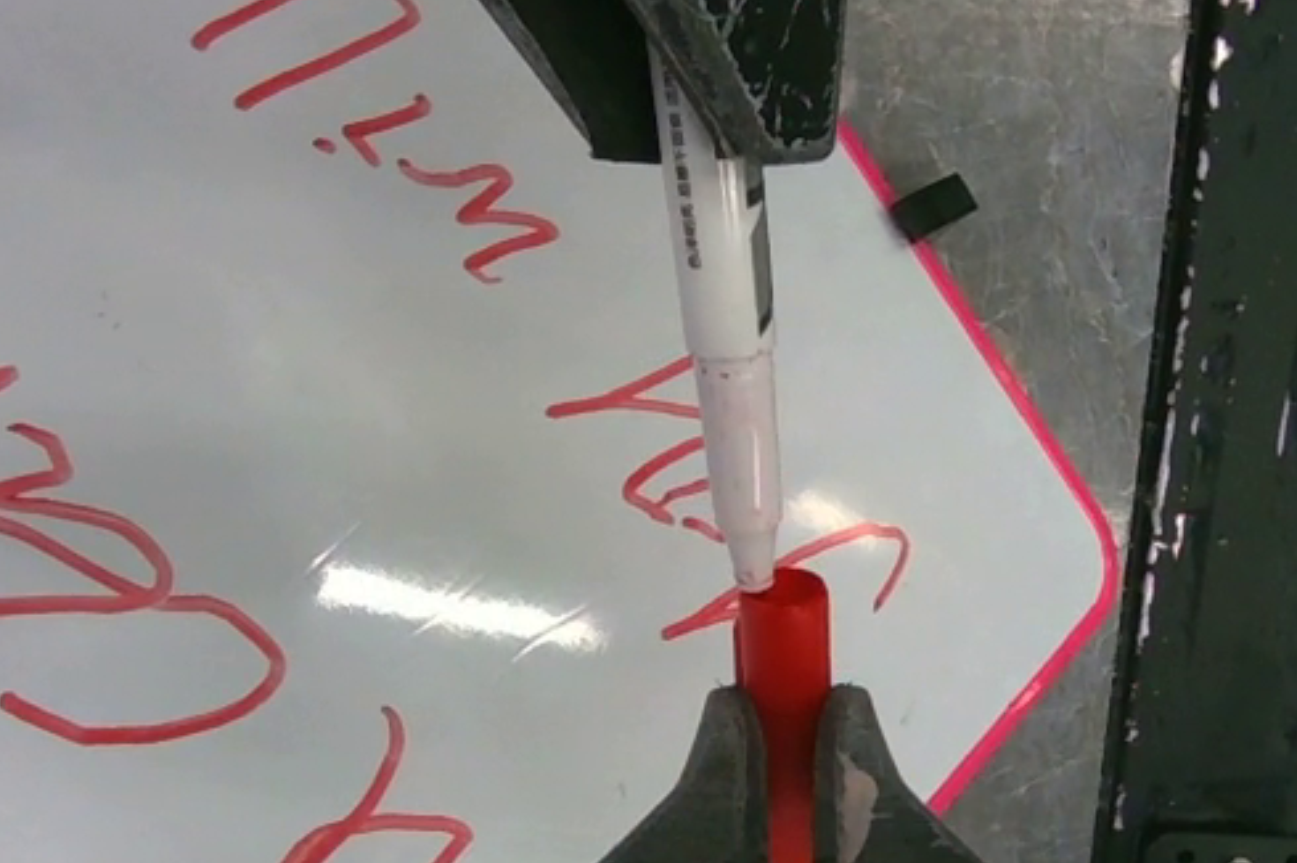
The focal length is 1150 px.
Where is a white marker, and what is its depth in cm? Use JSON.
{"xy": [713, 183], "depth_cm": 11.2}
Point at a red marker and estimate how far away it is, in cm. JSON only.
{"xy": [782, 628], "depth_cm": 13.5}
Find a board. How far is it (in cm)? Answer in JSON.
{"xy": [197, 594], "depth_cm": 23.3}
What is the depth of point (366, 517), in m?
0.252
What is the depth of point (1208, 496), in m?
0.391
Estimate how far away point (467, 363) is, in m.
0.269
